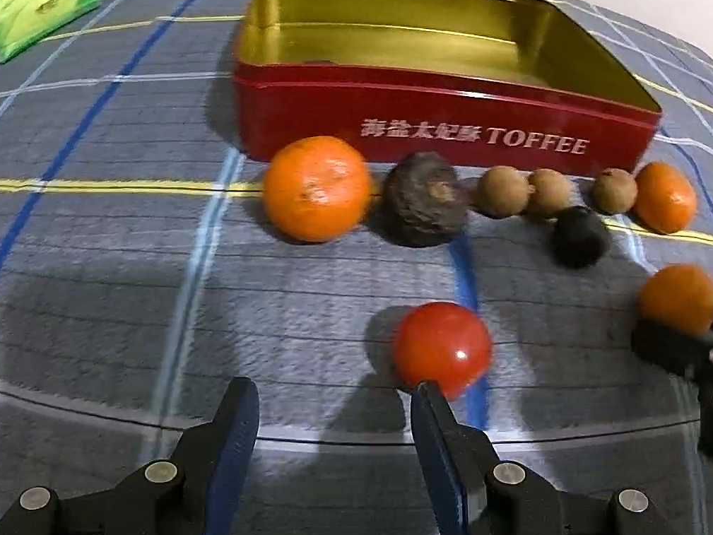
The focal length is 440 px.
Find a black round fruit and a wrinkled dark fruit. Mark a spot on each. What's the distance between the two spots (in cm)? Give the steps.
Black round fruit: pixel (579, 242), depth ≈ 16.4 cm
Wrinkled dark fruit: pixel (426, 204), depth ≈ 16.0 cm
Difference in the image plane ≈ 7.0 cm
Depth difference = 16.4 - 16.0 = 0.4 cm
Total distance = √(difference in the image plane² + depth difference²) = √(7.0² + 0.4²) = 7.0 cm
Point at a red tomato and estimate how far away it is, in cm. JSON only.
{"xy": [442, 341], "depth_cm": 12.4}
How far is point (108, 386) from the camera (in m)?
0.13
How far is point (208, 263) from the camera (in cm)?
16.5
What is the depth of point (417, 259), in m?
0.17
